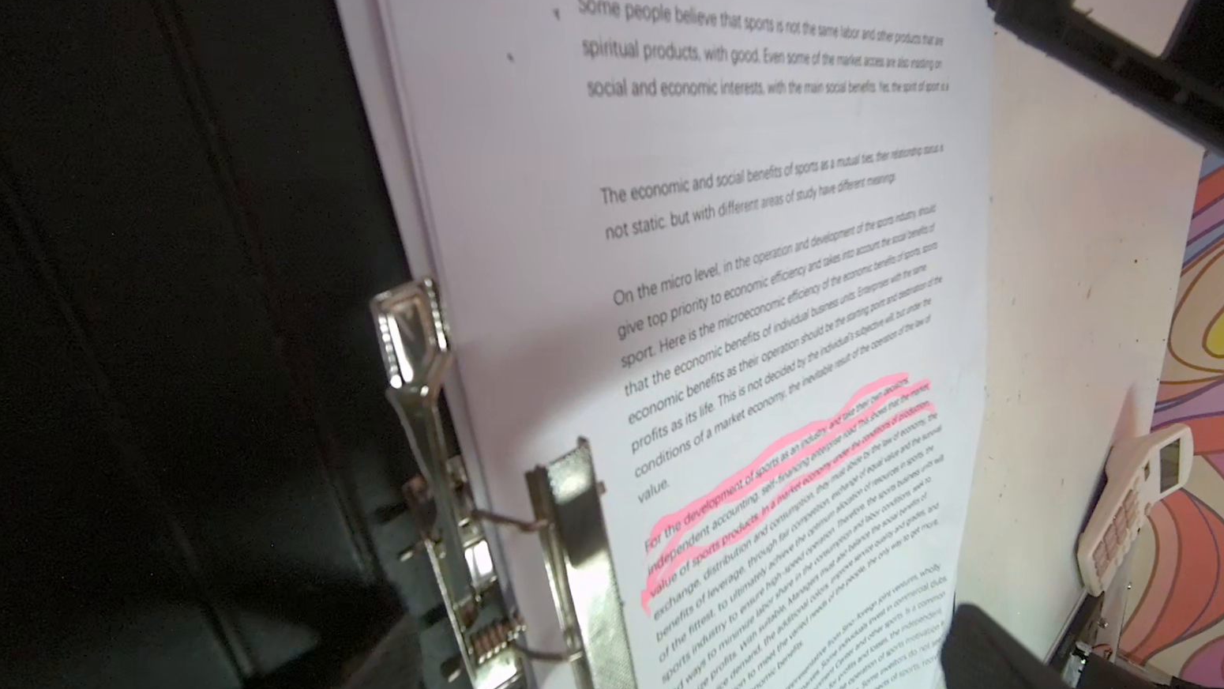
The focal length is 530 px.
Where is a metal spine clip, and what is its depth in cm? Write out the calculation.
Pixel: (491, 658)
Opposite edges: (432, 564), (603, 526)
Span in pixels = √((603 − 432)² + (564 − 526)²) = 175 px
Actual span ≈ 3.3 cm
Distance from the camera = focal length × actual span ÷ span in pixels = 530 × 3.3 ÷ 175 = 10.0 cm
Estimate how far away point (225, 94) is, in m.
0.07
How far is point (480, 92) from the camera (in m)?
0.09
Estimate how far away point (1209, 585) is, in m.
0.65
